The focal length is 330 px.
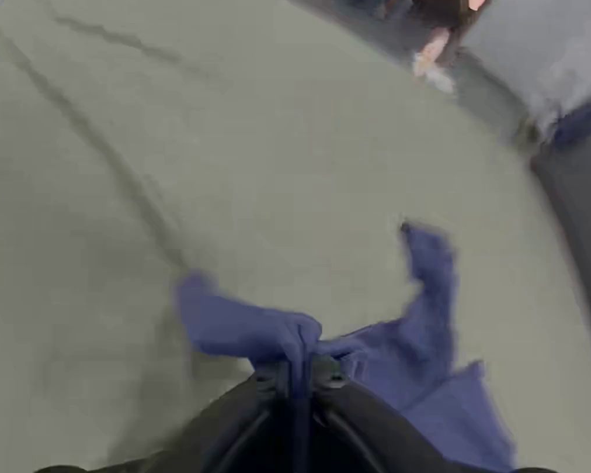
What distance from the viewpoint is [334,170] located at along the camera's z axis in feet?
1.914

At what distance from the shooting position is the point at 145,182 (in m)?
0.385

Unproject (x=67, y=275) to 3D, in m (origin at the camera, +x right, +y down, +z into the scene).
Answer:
(-0.232, 0.044, 0.288)

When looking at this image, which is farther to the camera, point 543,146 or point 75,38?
point 543,146

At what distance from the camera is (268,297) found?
0.394 metres

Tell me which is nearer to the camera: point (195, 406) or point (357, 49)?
point (195, 406)

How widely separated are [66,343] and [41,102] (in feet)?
1.100

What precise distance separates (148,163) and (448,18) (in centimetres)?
780.8

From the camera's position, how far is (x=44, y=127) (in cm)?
34.2

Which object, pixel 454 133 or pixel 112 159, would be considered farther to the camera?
pixel 454 133

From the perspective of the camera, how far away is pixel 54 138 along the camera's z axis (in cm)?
34.3

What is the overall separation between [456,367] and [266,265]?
352 millimetres

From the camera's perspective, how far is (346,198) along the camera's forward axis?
0.560 meters

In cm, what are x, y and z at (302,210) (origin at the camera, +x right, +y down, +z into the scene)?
(1.0, -3.9, 49.3)

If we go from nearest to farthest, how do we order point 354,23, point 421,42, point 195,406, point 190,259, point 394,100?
point 195,406, point 190,259, point 394,100, point 354,23, point 421,42

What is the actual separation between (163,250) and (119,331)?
105 mm

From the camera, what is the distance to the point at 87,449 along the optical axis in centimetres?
22.0

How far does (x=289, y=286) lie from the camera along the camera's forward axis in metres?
0.416

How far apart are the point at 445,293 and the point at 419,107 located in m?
0.724

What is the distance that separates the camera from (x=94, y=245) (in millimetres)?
316

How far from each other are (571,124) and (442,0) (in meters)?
6.373

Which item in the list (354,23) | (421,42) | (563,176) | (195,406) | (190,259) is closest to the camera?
(195,406)

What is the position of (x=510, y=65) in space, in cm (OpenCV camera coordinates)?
(512.4, -396.3, 611.0)
